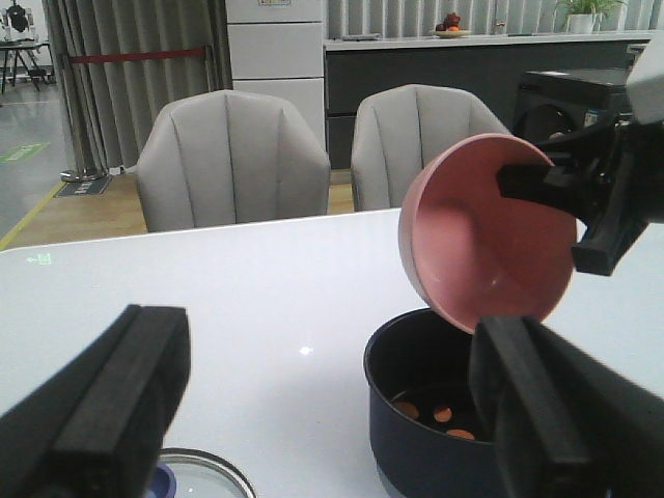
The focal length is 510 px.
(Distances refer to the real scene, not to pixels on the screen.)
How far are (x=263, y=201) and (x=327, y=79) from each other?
1688 mm

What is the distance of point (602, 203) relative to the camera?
0.298m

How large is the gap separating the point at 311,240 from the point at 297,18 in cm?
205.9

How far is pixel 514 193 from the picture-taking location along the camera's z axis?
1.145ft

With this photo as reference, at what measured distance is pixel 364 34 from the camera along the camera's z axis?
3.182 metres

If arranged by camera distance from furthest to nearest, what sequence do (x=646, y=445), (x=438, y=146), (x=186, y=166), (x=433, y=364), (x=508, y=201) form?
(x=438, y=146) → (x=186, y=166) → (x=433, y=364) → (x=508, y=201) → (x=646, y=445)

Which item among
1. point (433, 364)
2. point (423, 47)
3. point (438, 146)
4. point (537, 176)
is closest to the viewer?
point (537, 176)

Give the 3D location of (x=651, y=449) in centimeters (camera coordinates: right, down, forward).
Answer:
(4.1, 2.9, 6.6)

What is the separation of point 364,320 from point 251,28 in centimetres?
229.3

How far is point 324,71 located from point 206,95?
1622 mm

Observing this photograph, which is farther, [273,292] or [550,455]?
[273,292]

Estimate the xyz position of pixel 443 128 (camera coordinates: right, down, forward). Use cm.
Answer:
(29.4, -26.4, 135.8)

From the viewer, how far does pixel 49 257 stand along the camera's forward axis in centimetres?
80.9

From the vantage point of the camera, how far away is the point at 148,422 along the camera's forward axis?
8.6 centimetres

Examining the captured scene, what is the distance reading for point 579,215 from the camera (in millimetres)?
315

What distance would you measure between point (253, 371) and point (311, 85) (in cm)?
237.1

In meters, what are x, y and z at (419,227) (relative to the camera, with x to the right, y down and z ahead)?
(0.061, 0.000, 0.358)

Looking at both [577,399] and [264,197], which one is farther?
[264,197]

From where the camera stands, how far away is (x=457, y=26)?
2.982 meters

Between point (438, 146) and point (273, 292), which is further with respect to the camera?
point (438, 146)

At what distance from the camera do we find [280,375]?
0.534 metres

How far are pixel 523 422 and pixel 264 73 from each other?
9.031ft

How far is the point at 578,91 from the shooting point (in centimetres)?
190.5
